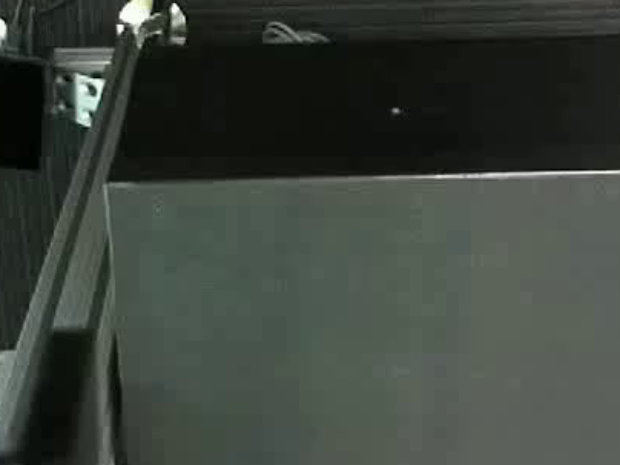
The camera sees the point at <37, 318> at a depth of 574 mm.
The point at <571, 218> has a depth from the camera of 519 mm.
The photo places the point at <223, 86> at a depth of 613 mm.
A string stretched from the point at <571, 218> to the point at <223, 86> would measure 202 mm.
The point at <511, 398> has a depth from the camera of 559 mm.
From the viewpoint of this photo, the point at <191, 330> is 529 mm away.
